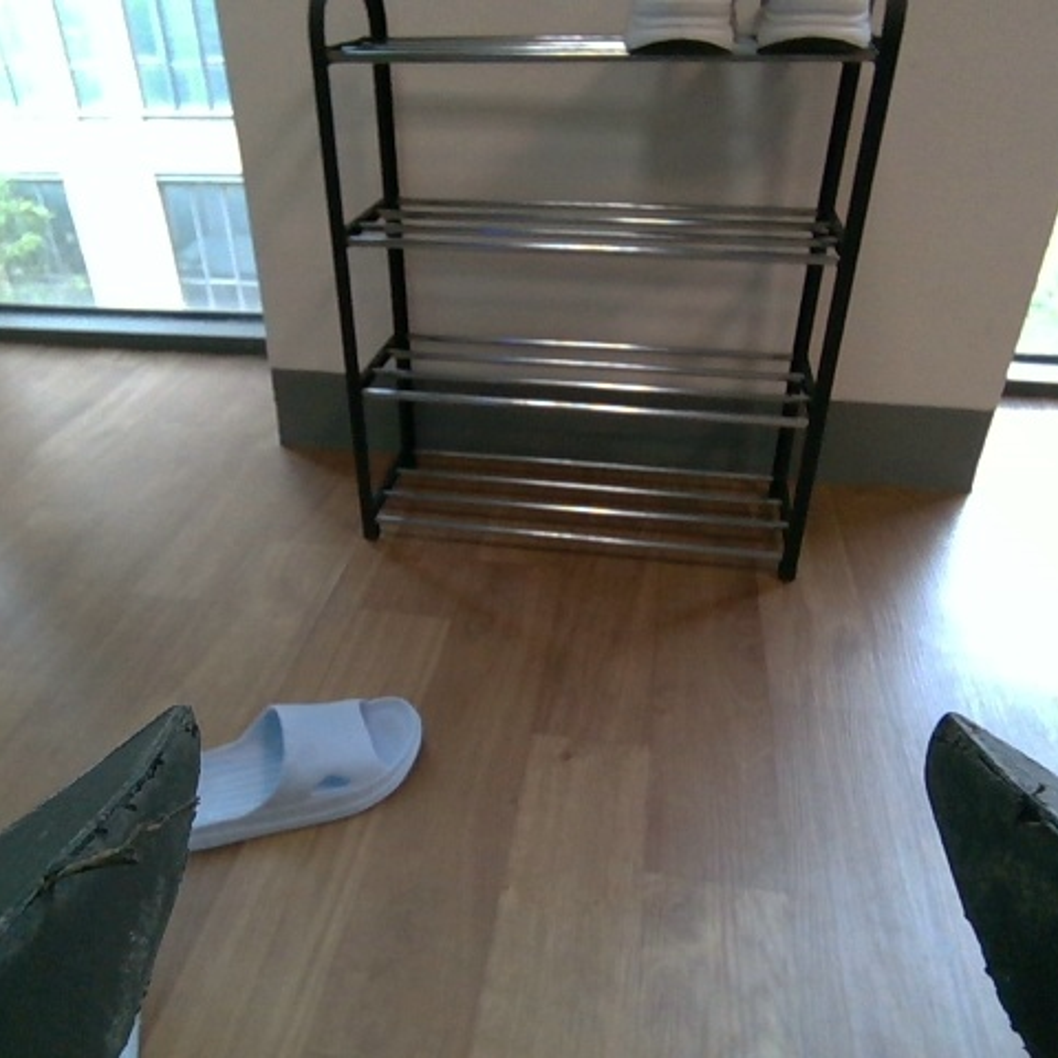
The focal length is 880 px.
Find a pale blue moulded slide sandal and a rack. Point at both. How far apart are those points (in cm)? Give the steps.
Pale blue moulded slide sandal: pixel (307, 765), depth ≈ 73.2 cm
Rack: pixel (691, 512), depth ≈ 113.4 cm
Gap across the image ≈ 46.7 cm
Depth gap = 113.4 − 73.2 = 40.2 cm
Distance = √(gap across the image² + depth gap²) = √(46.7² + 40.2²) = 61.6 cm
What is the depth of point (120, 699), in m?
0.846
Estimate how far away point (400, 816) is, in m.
0.727
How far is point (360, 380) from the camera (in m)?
1.048
